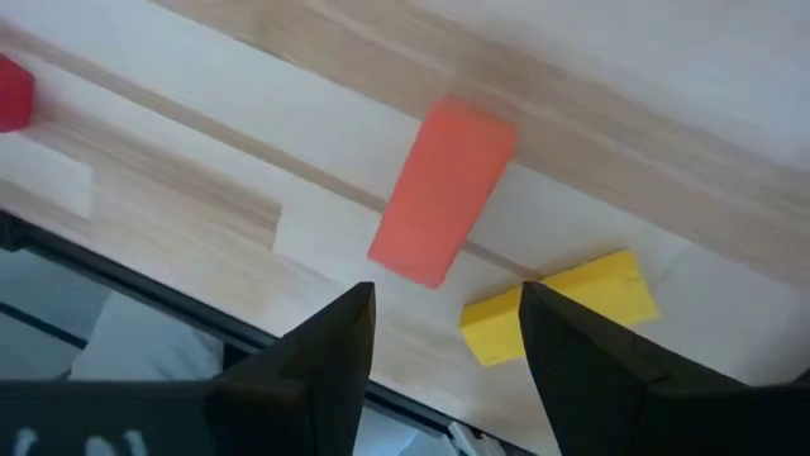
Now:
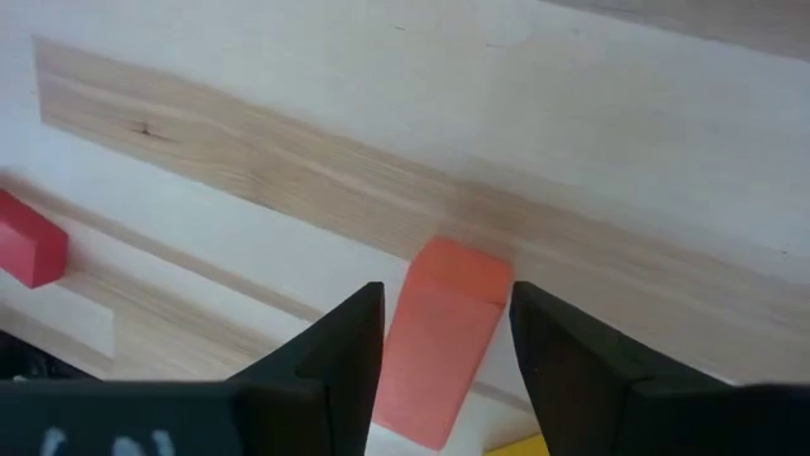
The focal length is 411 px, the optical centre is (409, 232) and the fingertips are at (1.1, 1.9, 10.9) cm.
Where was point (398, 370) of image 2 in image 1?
[401, 221]
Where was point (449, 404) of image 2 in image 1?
[446, 254]
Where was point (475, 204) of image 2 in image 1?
[490, 64]
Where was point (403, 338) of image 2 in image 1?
[408, 193]
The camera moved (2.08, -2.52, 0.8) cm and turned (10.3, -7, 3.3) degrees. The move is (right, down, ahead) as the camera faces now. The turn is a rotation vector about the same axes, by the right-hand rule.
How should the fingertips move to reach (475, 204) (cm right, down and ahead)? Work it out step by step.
Same point in image 1: (490, 64)
Lens distortion: small
Corrected for the turn = (490, 64) rotated by (-10.3, 7, -3.3) degrees = (530, 136)
Disparity in y = 136 - 204 = -68 px
Pixels from centre = 136 - 232 = -96 px
Depth = (focal length * move down - pixels from centre * move ahead) / disparity = (411 * (-2.52) - (-96) * 0.8) / (-68) = (-1035.72 - (-76.8)) / (-68) = -958.92 / (-68) = 14.1 cm
Right of the camera = (x - centre x) * depth / focal length = (475 - 409) * 14.1 / 411 = 2.3 cm
Down from the camera = (y - centre y) * depth / focal length = (204 - 232) * 14.1 / 411 = -1.0 cm
Offset = (right, down, depth) - fingertips = (2.3, -1.0, 14.1) - (1.1, 1.9, 10.9) = (1.2, -2.9, 3.2) cm
Would the fingertips close on that exact spot? no
